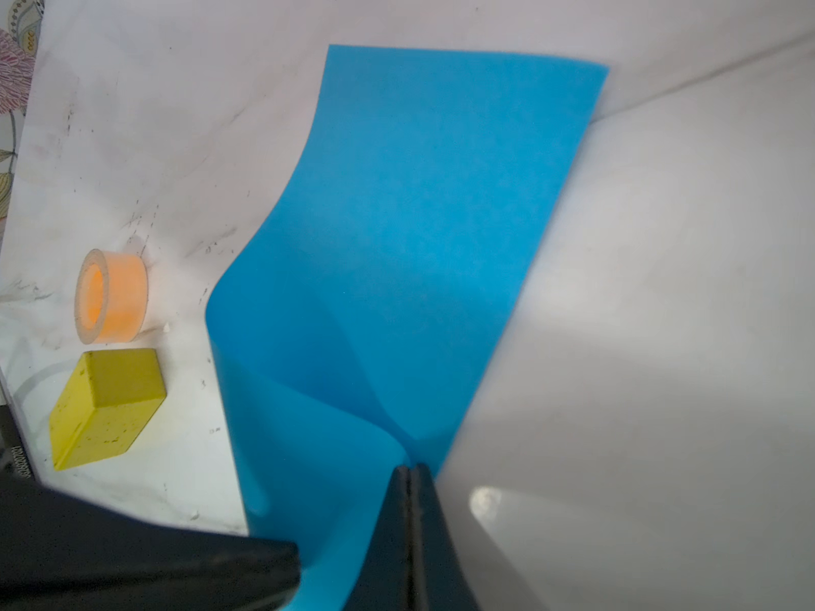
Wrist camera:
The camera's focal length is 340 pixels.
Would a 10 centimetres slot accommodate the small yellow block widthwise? Yes
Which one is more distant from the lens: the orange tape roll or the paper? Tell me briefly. The orange tape roll is the farther one.
